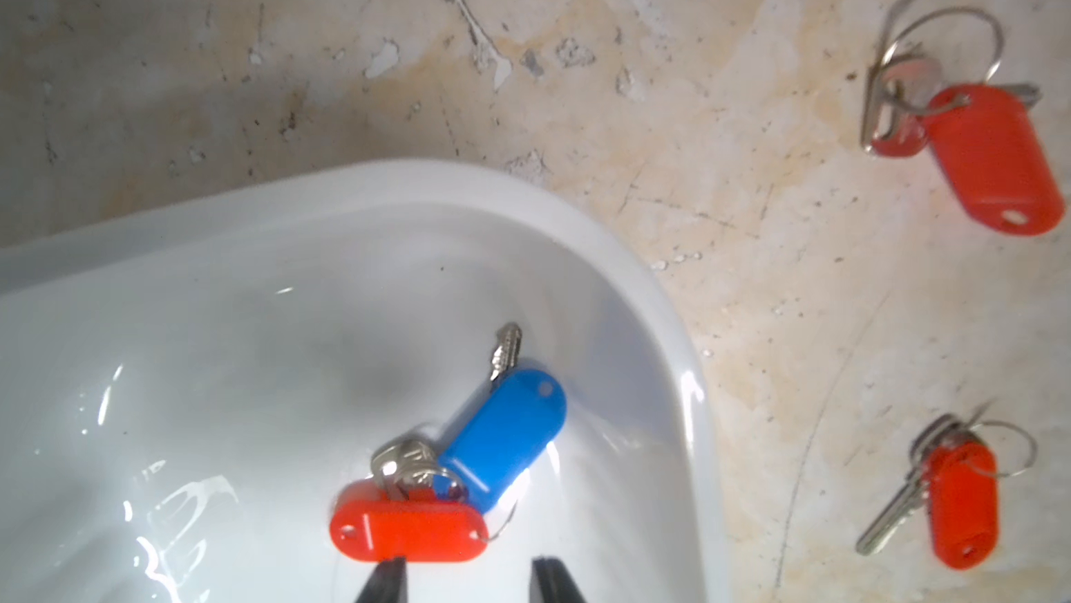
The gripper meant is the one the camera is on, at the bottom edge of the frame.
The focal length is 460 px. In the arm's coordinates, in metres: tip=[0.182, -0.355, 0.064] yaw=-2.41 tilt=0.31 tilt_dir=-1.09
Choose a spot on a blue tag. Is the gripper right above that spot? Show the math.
Blue tag: at (518, 419)
Spot straight below the gripper: (472, 480)
Gap right in the image ≈ 0.013 m
Gap up in the image ≈ 0.016 m
Image right, in the arm's axes = (cos(yaw), sin(yaw)) = (cos(-2.41), sin(-2.41)) = (-0.744, -0.668)
Image up, in the arm's axes = (-sin(yaw), cos(yaw)) = (0.668, -0.744)
Move = gap right × image right + gap up × image up = 0.013 × (-0.744, -0.668) + 0.016 × (0.668, -0.744) = (0.001, -0.021) m
New position = tip + move = (0.182, -0.355) + (0.001, -0.021) = (0.183, -0.376) m
Distance to move = √(0.001² + (-0.021)²) = 0.021 m
Lined up (within 0.02 m)? 0.021 ≥ 0.02, so no
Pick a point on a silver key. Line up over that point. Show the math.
Silver key: at (508, 336)
Spot straight below the gripper: (472, 480)
Gap right in the image ≈ 0.011 m
Gap up in the image ≈ 0.038 m
Image right, in the arm's axes = (cos(yaw), sin(yaw)) = (cos(-2.41), sin(-2.41)) = (-0.744, -0.668)
Image up, in the arm's axes = (-sin(yaw), cos(yaw)) = (0.668, -0.744)
Move = gap right × image right + gap up × image up = 0.011 × (-0.744, -0.668) + 0.038 × (0.668, -0.744) = (0.017, -0.036) m
New position = tip + move = (0.182, -0.355) + (0.017, -0.036) = (0.199, -0.391) m
Distance to move = √(0.017² + (-0.036)²) = 0.040 m
Lined up already (within 0.02 m)? 0.040 ≥ 0.02, so no
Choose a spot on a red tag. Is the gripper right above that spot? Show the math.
Red tag: at (983, 137)
Spot straight below the gripper: (472, 480)
Gap right in the image ≈ 0.138 m
Gap up in the image ≈ 0.090 m
Image right, in the arm's axes = (cos(yaw), sin(yaw)) = (cos(-2.41), sin(-2.41)) = (-0.744, -0.668)
Image up, in the arm's axes = (-sin(yaw), cos(yaw)) = (0.668, -0.744)
Move = gap right × image right + gap up × image up = 0.138 × (-0.744, -0.668) + 0.090 × (0.668, -0.744) = (-0.043, -0.159) m
New position = tip + move = (0.182, -0.355) + (-0.043, -0.159) = (0.139, -0.514) m
Distance to move = √((-0.043)² + (-0.159)²) = 0.165 m
Lined up (within 0.02 m)? 0.165 ≥ 0.02, so no
